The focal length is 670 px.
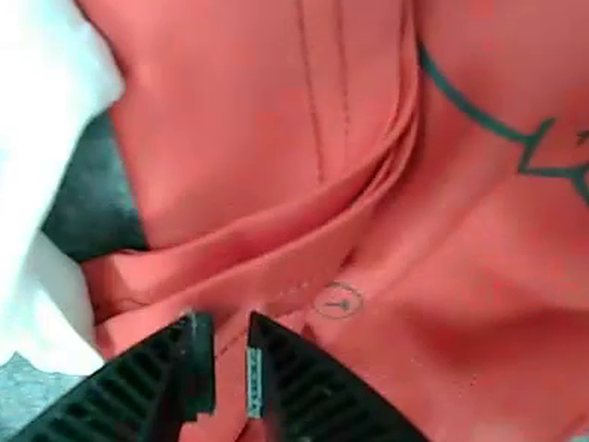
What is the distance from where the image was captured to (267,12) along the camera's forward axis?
124 millimetres

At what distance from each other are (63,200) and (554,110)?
103 mm

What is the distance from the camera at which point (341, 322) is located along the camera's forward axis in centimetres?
15.6

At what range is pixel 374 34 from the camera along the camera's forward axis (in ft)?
0.415

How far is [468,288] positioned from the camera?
0.515ft

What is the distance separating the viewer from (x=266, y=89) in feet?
0.428

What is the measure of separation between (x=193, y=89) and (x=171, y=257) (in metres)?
0.035

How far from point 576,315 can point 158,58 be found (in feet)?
0.358

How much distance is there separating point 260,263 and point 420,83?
0.154ft

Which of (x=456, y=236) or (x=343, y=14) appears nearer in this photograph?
(x=343, y=14)

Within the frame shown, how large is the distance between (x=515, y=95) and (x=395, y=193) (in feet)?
0.096

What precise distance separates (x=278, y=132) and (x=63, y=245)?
5.8 cm

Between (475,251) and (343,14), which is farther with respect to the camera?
(475,251)

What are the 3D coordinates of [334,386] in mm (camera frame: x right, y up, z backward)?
(6, -26, -108)

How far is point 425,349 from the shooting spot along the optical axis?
0.516 ft

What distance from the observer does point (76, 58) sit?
120 mm

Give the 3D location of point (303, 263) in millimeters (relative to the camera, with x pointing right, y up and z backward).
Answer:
(2, -9, -142)

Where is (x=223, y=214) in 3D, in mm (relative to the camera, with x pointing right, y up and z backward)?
(-15, 1, -141)

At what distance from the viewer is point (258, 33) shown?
0.125 meters

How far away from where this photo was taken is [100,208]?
0.490ft

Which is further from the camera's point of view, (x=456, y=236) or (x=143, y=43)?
(x=456, y=236)
